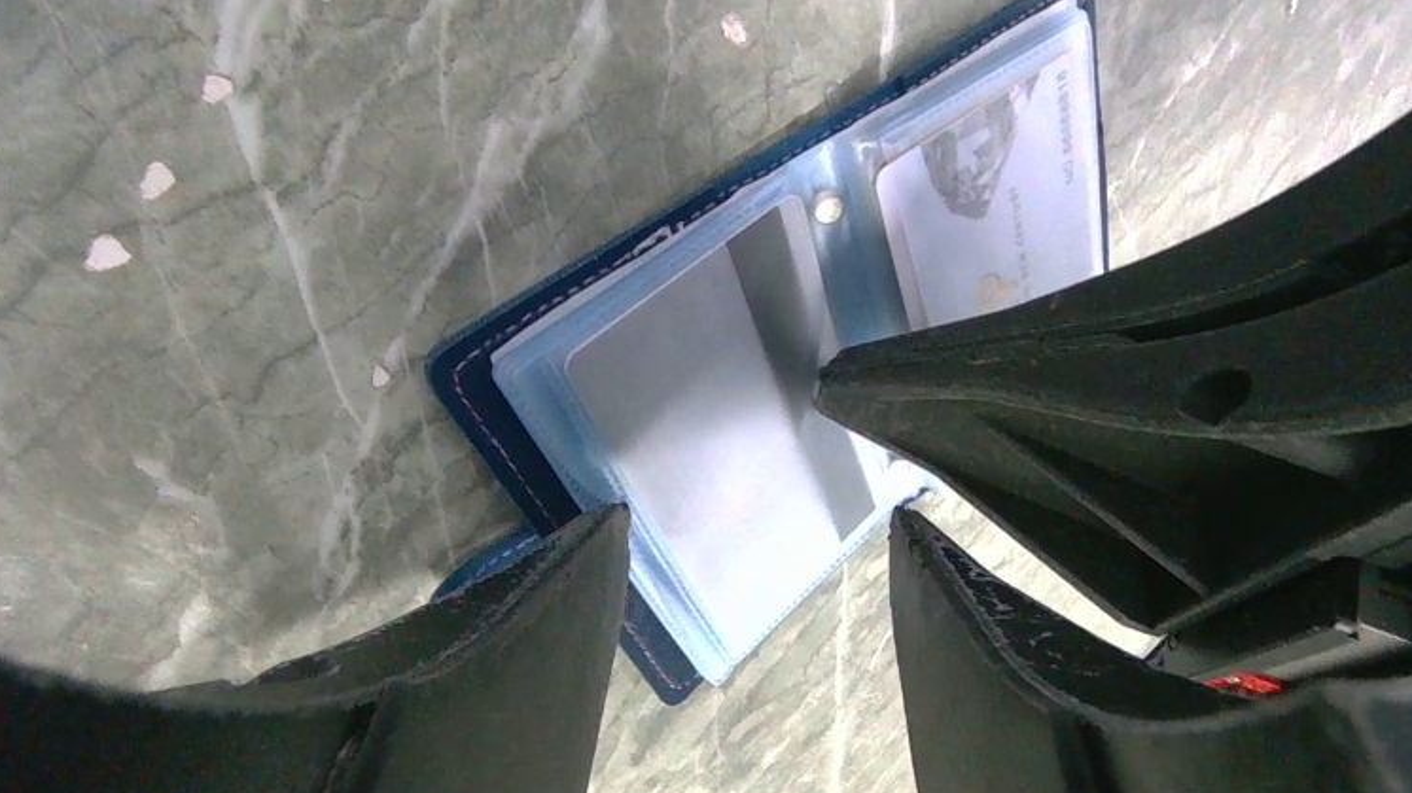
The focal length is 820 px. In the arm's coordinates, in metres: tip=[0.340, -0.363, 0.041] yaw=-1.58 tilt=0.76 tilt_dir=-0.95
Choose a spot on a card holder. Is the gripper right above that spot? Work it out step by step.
Card holder: pixel (911, 220)
Going straight down, the gripper lands at: (704, 481)
Offset right in the picture ≈ 0.044 m
Offset up in the picture ≈ 0.047 m
Picture right, in the arm's axes = (cos(yaw), sin(yaw)) = (cos(-1.58), sin(-1.58)) = (-0.009, -1.000)
Picture up, in the arm's axes = (-sin(yaw), cos(yaw)) = (1.000, -0.009)
Move = offset right * picture right + offset up * picture up = 0.044 * (-0.009, -1.000) + 0.047 * (1.000, -0.009) = (0.047, -0.044) m
Goal = tip + move = (0.340, -0.363) + (0.047, -0.044) = (0.387, -0.407) m
Length of the move = sqrt(0.047^2 + (-0.044)^2) = 0.064 m
Lined up (within 0.02 m)? 0.064 >= 0.02, so no
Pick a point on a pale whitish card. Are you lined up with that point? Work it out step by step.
Pale whitish card: pixel (988, 192)
Going straight down, the gripper lands at: (704, 481)
Offset right in the picture ≈ 0.064 m
Offset up in the picture ≈ 0.051 m
Picture right, in the arm's axes = (cos(yaw), sin(yaw)) = (cos(-1.58), sin(-1.58)) = (-0.009, -1.000)
Picture up, in the arm's axes = (-sin(yaw), cos(yaw)) = (1.000, -0.009)
Move = offset right * picture right + offset up * picture up = 0.064 * (-0.009, -1.000) + 0.051 * (1.000, -0.009) = (0.050, -0.064) m
Goal = tip + move = (0.340, -0.363) + (0.050, -0.064) = (0.390, -0.427) m
Length of the move = sqrt(0.050^2 + (-0.064)^2) = 0.081 m
Lined up (within 0.02 m)? 0.081 >= 0.02, so no
